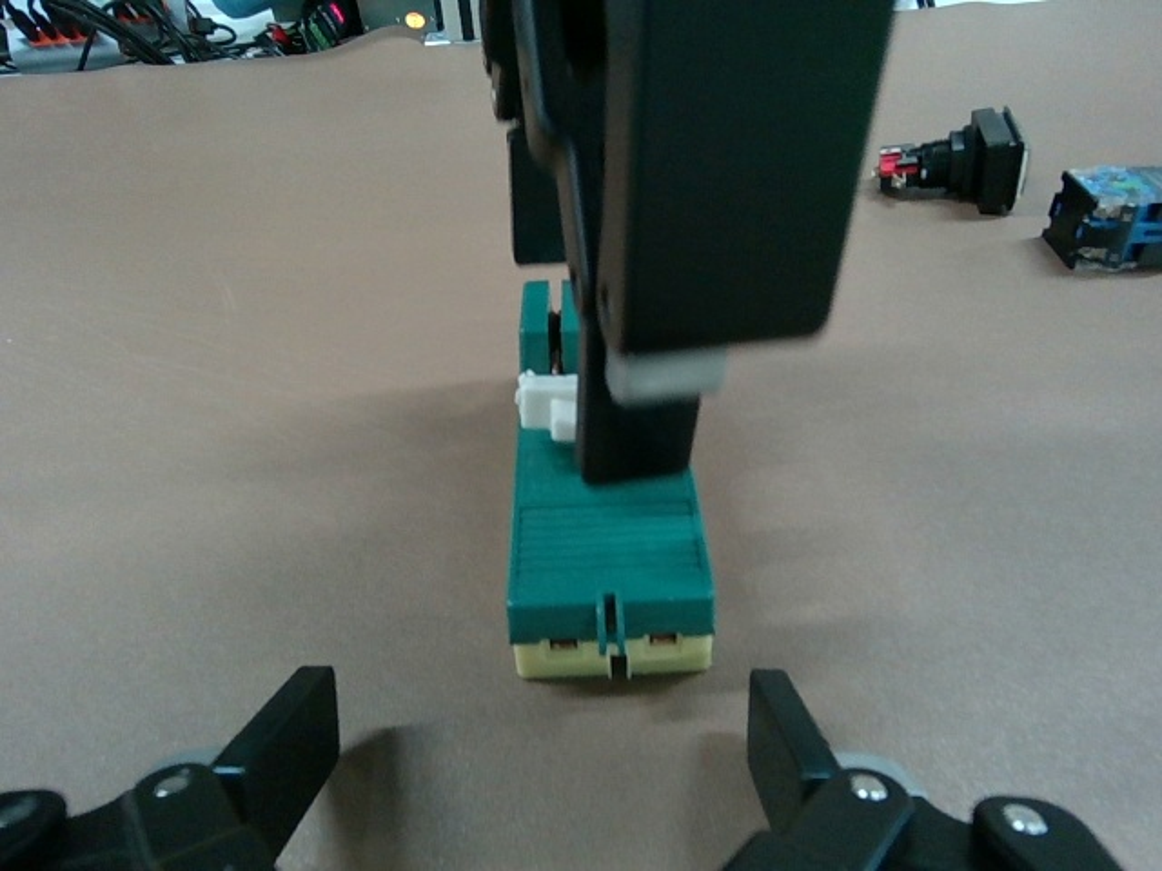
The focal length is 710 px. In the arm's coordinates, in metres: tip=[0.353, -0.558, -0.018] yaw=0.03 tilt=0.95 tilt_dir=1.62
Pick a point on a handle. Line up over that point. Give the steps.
Handle: at (545, 400)
Where the gripper would land: (542, 709)
Error right in the picture ~ 0.004 m
Error up in the picture ~ 0.044 m
Picture right, in the arm's axes = (cos(yaw), sin(yaw)) = (cos(0.03), sin(0.03)) = (1.000, 0.030)
Picture up, in the arm's axes = (-sin(yaw), cos(yaw)) = (-0.030, 1.000)
Move = error right * picture right + error up * picture up = 0.004 * (1.000, 0.030) + 0.044 * (-0.030, 1.000) = (0.003, 0.044) m
New position = tip + move = (0.353, -0.558) + (0.003, 0.044) = (0.356, -0.514) m
Distance to move = sqrt(0.003**2 + 0.044**2) = 0.044 m
Lined up to begin with (within 0.02 m)? 0.044 >= 0.02, so no
